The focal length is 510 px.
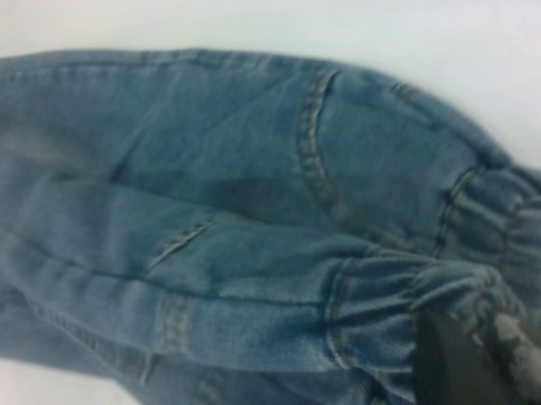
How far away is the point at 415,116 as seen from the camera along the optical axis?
26.2cm

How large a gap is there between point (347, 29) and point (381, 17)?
19mm

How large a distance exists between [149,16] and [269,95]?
133 mm

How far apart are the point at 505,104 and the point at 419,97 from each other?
0.134 ft

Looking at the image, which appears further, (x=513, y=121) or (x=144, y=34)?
(x=144, y=34)

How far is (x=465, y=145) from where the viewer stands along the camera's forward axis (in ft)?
0.804

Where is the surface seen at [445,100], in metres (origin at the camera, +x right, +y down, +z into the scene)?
(0.087, -0.052, 0.252)

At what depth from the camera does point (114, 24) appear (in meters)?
0.392

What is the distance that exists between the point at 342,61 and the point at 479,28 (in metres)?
0.071

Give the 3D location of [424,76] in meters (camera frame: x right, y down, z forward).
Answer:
(0.079, -0.065, 0.259)

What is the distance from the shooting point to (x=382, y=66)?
0.272m

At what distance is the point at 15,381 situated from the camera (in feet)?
1.120

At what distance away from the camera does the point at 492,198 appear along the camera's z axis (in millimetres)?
231

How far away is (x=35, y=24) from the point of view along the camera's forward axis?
0.446 m

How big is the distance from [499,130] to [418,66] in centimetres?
5.4

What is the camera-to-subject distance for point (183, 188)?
1.013 feet

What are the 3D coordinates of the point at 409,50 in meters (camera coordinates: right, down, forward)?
(0.074, -0.081, 0.266)

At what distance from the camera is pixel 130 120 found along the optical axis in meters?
0.337

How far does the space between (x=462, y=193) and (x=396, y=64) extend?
0.077 metres
